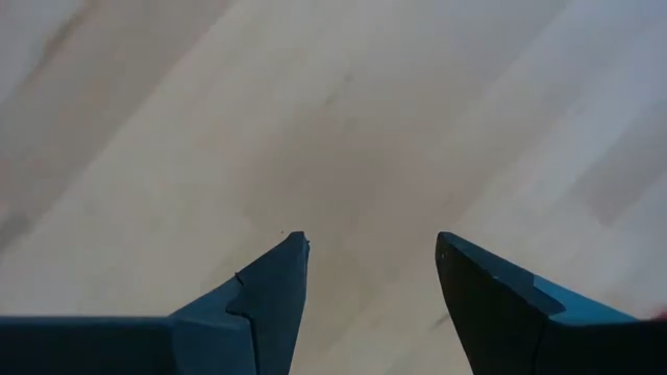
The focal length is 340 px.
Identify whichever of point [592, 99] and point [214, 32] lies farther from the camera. Point [592, 99]
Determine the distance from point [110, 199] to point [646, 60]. 355mm
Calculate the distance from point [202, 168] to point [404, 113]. 126mm
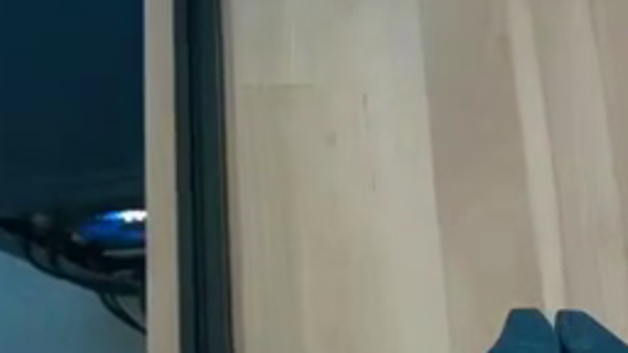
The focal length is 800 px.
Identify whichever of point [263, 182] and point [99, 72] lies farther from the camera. Point [99, 72]
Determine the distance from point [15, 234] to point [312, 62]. 544mm
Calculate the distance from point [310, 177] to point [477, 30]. 118mm
